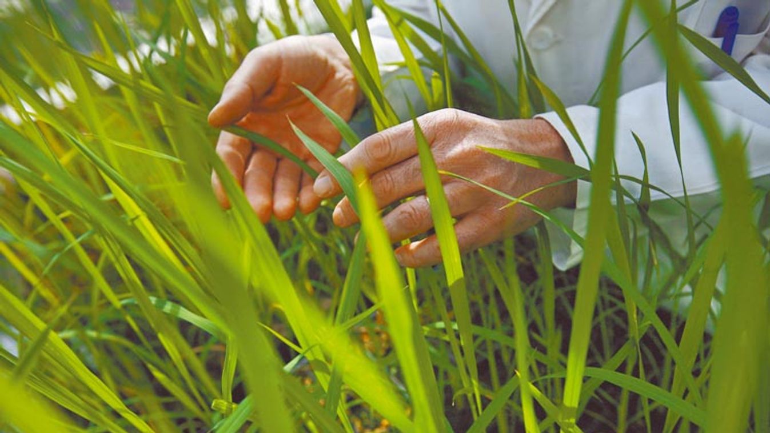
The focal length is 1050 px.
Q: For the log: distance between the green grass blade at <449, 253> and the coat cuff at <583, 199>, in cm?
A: The distance of the green grass blade at <449, 253> from the coat cuff at <583, 199> is about 29.7 centimeters.
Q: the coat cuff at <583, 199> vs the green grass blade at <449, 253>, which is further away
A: Of the coat cuff at <583, 199> and the green grass blade at <449, 253>, the one with the larger depth is the coat cuff.
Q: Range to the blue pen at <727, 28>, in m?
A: The blue pen at <727, 28> appears at a camera distance of 0.913 meters.
